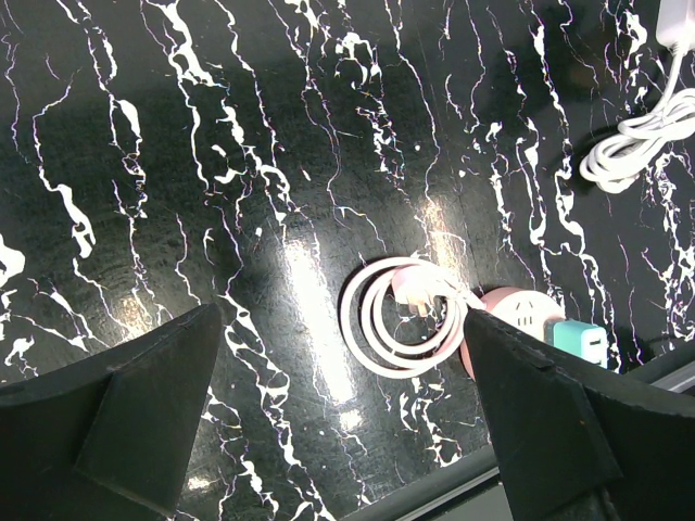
Question: Assess if point (x=53, y=492) is at a larger distance from the camera than point (x=469, y=259).
Answer: no

Question: Assess if point (x=579, y=52) is at a larger distance from the camera than point (x=243, y=308).
Answer: yes

Question: Assess if point (x=525, y=297) is at a larger distance from the camera than point (x=631, y=24).
Answer: no

Question: How far is it from point (x=631, y=24) over to point (x=469, y=259) (cm)? Just the number.
Answer: 30.8

